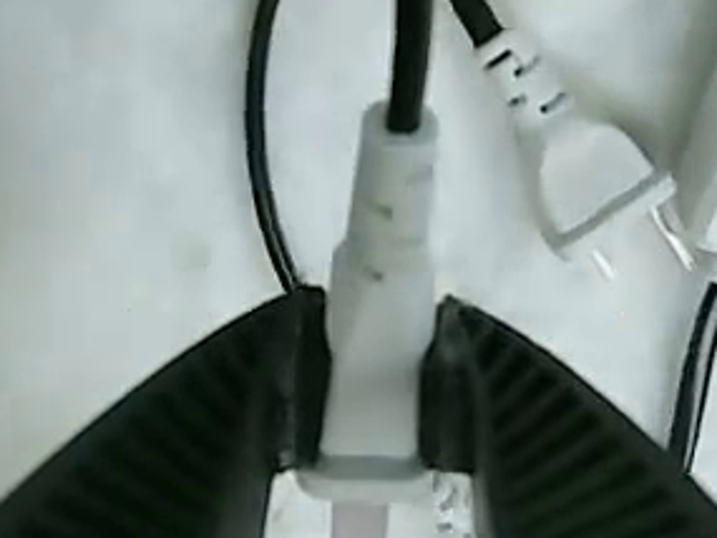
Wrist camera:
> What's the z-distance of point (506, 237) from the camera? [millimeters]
207 mm from the camera.
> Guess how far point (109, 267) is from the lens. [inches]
Maybe 8.3 in.
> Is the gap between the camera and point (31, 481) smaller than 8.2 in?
yep
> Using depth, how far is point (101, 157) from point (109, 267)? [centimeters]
Roughly 2.1 cm.
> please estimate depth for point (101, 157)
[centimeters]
Close to 20.4 cm.
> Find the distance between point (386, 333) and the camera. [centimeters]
About 12.8 cm from the camera.
